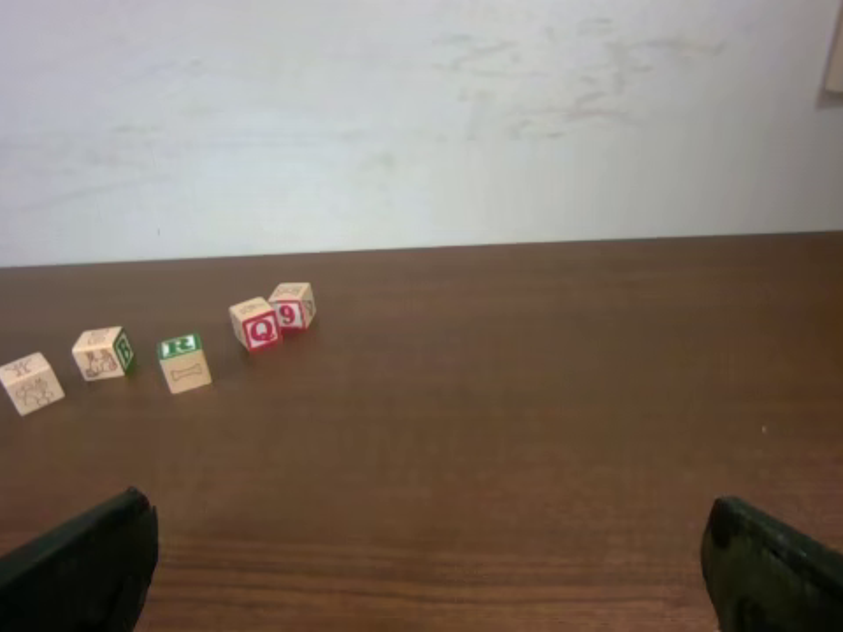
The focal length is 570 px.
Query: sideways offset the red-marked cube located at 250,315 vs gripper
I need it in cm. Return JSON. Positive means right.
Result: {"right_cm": -14.5}
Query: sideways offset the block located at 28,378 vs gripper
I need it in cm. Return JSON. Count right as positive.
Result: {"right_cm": -28.8}
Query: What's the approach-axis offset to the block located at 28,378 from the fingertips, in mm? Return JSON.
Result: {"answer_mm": 277}
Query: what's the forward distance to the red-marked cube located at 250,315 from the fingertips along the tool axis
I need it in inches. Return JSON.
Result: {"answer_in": 13.5}
